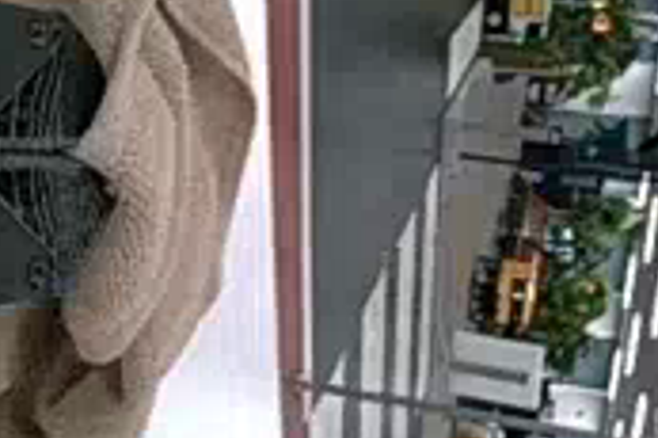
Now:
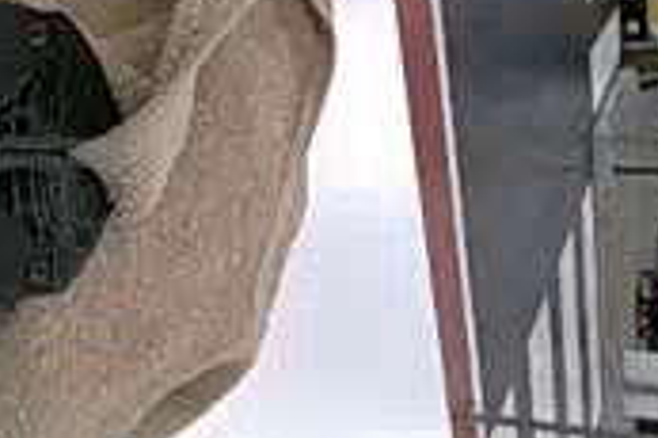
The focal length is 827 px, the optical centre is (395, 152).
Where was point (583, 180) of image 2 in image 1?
[431, 164]
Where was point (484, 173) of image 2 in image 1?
[336, 145]
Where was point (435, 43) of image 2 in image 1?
[300, 10]
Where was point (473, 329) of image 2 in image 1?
[310, 299]
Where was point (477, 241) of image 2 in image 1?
[322, 213]
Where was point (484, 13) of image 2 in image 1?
out of view
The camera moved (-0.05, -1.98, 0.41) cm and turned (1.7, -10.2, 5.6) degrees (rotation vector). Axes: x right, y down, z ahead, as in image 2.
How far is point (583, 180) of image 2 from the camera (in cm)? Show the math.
In image 1: (431, 164)
Lens distortion: small
Without the rotation = (431, 164) rotated by (-1.7, 10.2, -5.6) degrees = (583, 178)
Shift in y = 178 − 180 = -2 px, too small to triangulate
Estimated depth ≈ 633.6 cm
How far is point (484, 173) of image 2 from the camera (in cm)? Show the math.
In image 1: (336, 145)
Lens distortion: small
Without the rotation = (336, 145) rotated by (-1.7, 10.2, -5.6) degrees = (484, 168)
Shift in y = 168 − 173 = -5 px, too small to triangulate
Estimated depth ≈ 390.3 cm
